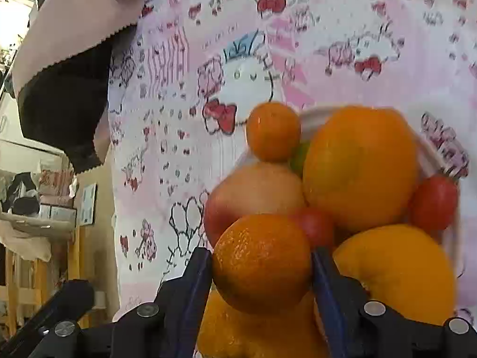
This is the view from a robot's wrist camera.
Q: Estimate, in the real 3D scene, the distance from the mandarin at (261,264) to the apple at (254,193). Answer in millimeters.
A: ~75 millimeters
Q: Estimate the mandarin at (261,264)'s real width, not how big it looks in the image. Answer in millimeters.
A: ~40 millimeters
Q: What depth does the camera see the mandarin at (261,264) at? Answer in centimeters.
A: ~10.8 centimeters
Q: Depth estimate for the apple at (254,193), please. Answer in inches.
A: ~7.1 inches
